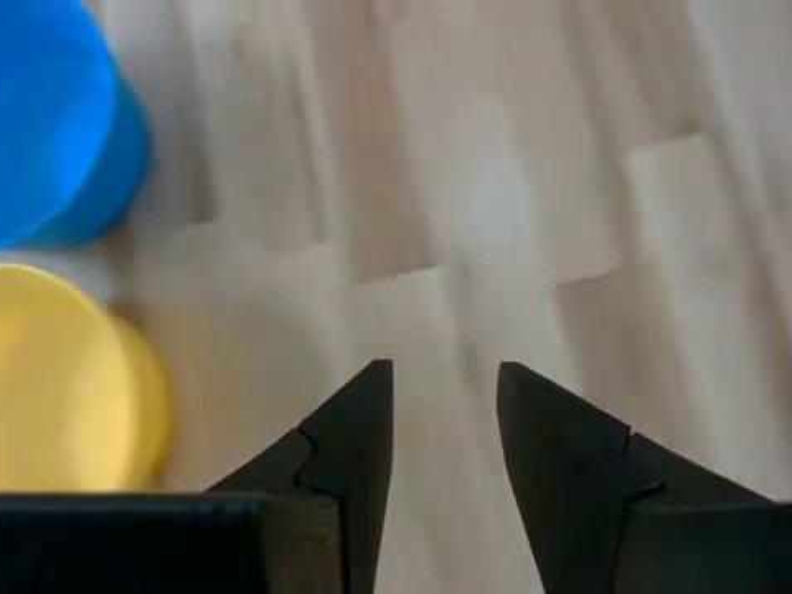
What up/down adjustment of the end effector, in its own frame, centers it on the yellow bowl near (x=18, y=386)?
Down 0.063 m
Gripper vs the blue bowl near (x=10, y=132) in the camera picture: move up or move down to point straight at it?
Up
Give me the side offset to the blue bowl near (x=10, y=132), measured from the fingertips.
Left 0.202 m
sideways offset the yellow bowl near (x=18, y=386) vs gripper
Left 0.185 m
